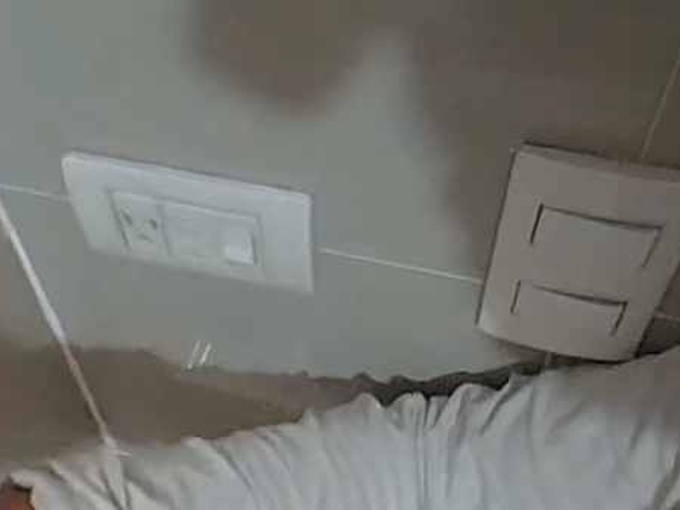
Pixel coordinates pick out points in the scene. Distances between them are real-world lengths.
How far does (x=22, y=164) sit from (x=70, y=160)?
37 millimetres

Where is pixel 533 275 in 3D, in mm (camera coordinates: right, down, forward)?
(78, 8, 339)

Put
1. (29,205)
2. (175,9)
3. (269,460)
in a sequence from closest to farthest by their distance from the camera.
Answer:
(175,9)
(269,460)
(29,205)

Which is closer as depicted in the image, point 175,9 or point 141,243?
point 175,9

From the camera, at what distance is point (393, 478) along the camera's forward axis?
37.8 cm

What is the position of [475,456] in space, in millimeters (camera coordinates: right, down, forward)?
(59, 88, 368)

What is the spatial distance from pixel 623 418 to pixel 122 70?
0.787 ft

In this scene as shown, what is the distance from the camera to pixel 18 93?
35.4cm

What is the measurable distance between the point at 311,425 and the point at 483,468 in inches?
3.09

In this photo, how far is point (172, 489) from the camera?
0.330 m

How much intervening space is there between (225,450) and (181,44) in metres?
0.170

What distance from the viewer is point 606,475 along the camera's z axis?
0.334 meters

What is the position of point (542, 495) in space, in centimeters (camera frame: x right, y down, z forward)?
(8.4, 10.0, 35.1)

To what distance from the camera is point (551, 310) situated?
0.352m

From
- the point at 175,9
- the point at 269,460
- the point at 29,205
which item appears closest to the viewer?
the point at 175,9

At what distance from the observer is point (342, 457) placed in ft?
1.237

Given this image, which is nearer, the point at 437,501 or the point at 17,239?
the point at 437,501

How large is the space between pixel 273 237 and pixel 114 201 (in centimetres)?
7.6

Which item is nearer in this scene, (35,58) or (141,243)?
(35,58)

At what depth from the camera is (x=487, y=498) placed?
363 millimetres

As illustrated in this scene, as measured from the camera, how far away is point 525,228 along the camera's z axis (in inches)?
12.62

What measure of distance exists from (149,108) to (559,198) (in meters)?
0.166

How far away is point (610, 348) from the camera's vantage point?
0.366 metres
